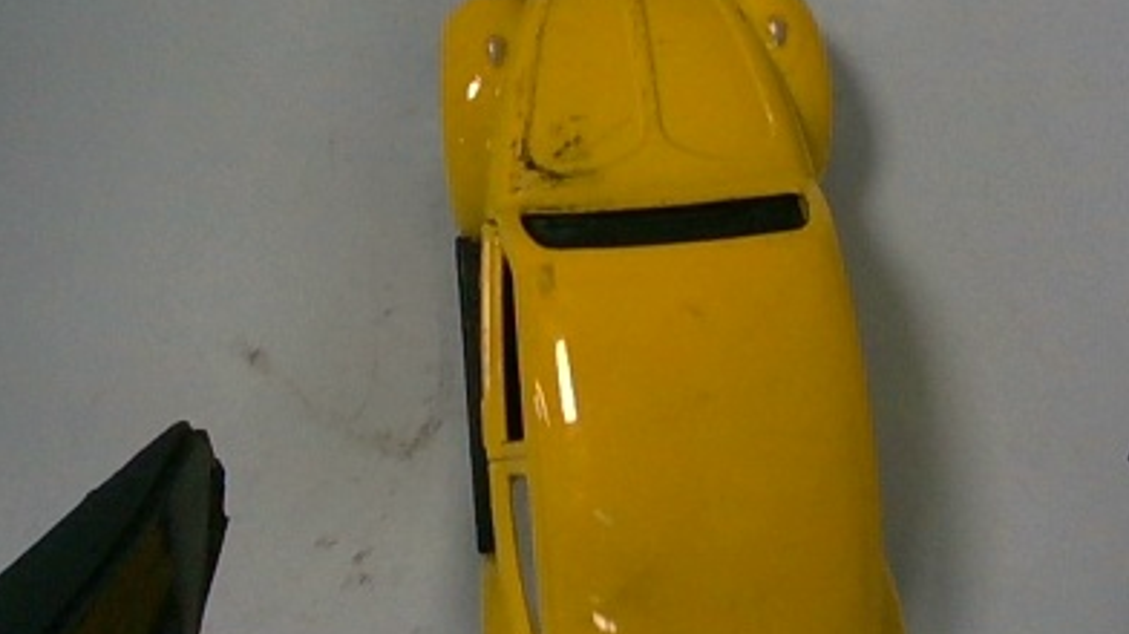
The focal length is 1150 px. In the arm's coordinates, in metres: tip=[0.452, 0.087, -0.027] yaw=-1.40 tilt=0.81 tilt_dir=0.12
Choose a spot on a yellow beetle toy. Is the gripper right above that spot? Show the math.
Yellow beetle toy: at (666, 425)
Where the gripper would land: (612, 439)
Gap right in the picture ≈ 0.005 m
Gap up in the picture ≈ 0.002 m
Picture right, in the arm's axes = (cos(yaw), sin(yaw)) = (cos(-1.40), sin(-1.40)) = (0.170, -0.985)
Picture up, in the arm's axes = (-sin(yaw), cos(yaw)) = (0.985, 0.170)
Move = gap right * picture right + gap up * picture up = 0.005 * (0.170, -0.985) + 0.002 * (0.985, 0.170) = (0.003, -0.005) m
New position = tip + move = (0.452, 0.087) + (0.003, -0.005) = (0.455, 0.082) m
Distance to move = sqrt(0.003^2 + (-0.005)^2) = 0.006 m
Lined up (within 0.02 m)? 0.006 < 0.02, so yes
